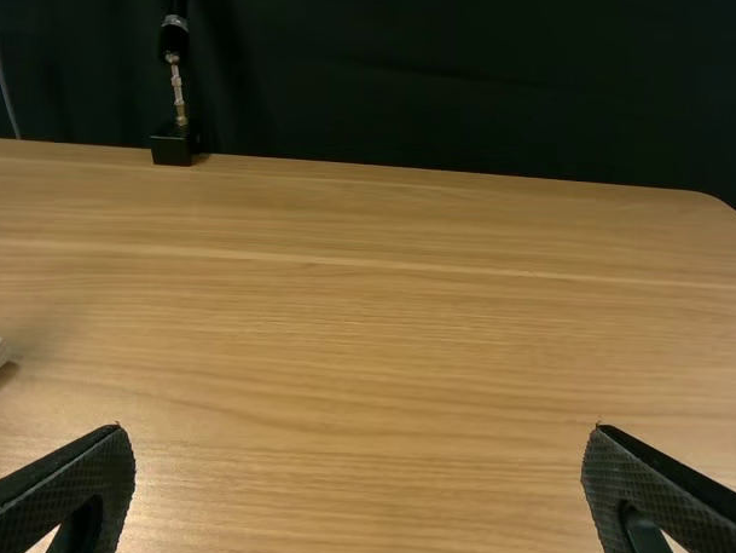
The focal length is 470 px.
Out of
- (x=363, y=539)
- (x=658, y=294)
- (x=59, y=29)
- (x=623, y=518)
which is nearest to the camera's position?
(x=623, y=518)

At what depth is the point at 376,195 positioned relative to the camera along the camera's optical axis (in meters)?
0.536

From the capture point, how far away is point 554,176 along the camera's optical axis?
0.702m

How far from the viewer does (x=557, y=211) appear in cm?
54.1

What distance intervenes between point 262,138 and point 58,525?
679 millimetres

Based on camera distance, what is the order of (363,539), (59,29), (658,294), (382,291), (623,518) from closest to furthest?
(623,518) < (363,539) < (382,291) < (658,294) < (59,29)

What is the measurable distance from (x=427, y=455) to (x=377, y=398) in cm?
4.8

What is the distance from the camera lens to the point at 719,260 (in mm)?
479

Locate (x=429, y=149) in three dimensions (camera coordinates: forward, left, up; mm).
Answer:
(691, -90, 186)

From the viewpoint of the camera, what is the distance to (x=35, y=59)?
2.067 ft

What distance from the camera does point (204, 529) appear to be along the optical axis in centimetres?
21.8

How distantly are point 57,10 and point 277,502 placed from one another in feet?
2.258

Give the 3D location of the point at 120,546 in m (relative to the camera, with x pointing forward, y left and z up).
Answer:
(0.208, 0.113, -0.123)

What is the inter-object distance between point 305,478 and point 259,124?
22.24 inches

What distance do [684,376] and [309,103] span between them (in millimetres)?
553

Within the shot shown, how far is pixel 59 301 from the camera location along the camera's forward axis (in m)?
0.341

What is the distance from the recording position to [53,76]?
641 mm

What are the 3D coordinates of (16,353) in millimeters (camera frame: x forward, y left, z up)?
(296, 229, -50)

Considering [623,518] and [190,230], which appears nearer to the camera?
[623,518]

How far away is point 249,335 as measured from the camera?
0.330m

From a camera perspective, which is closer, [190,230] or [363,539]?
[363,539]

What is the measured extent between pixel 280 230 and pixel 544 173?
1.433 feet
